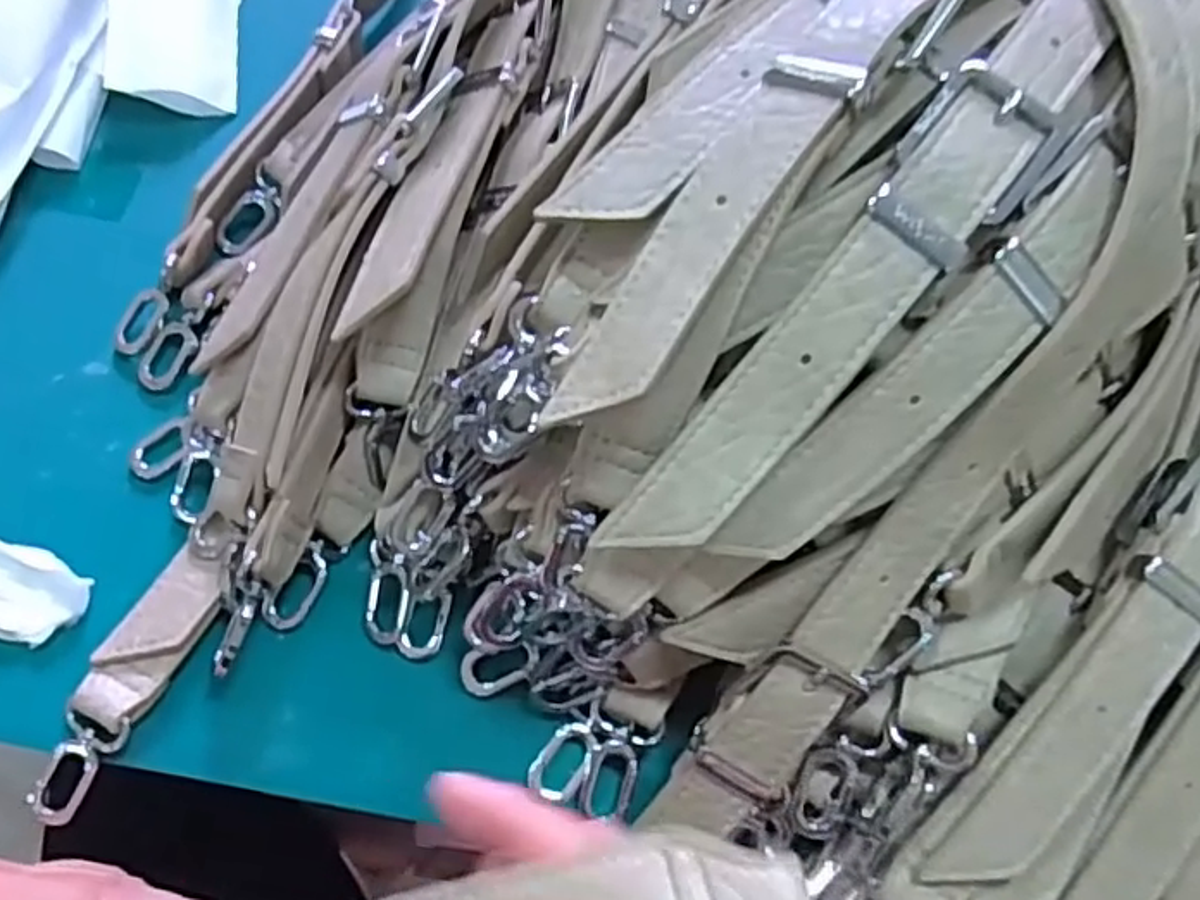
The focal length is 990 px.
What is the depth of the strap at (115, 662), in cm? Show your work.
Edges: (220, 559), (34, 814)
Actual size ≈ 10.7 cm
Size in the image = √((220 − 34)² + (814 − 559)²) = 316 px
Depth = focal length × actual size ÷ size in the image = 990 × 10.7 ÷ 316 = 33.5 cm
